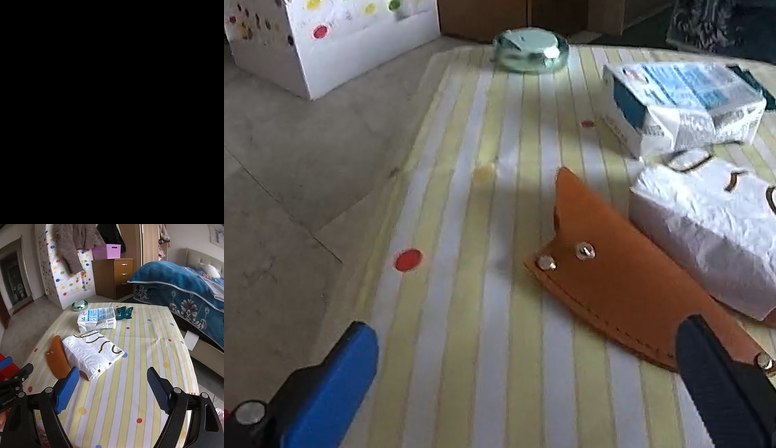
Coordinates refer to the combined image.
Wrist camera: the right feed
Question: Estimate the distance between the camera and the white crumpled paper bag at column 740, row 234.
Answer: 6.9 inches

Question: Estimate the distance between the camera and the brown leather sheath at column 622, row 294.
Answer: 6.8 inches

Question: Estimate the distance between the camera and the green round tin at column 530, row 49.
Answer: 13.3 inches

Question: Estimate the distance between the camera and the surface at column 453, row 387.
Answer: 6.2 inches

Question: Estimate the distance between the camera and the surface at column 644, row 39.
Answer: 56.7 inches

Question: Estimate the distance between the camera and the yellow striped table at column 562, row 439.
Answer: 5.5 inches

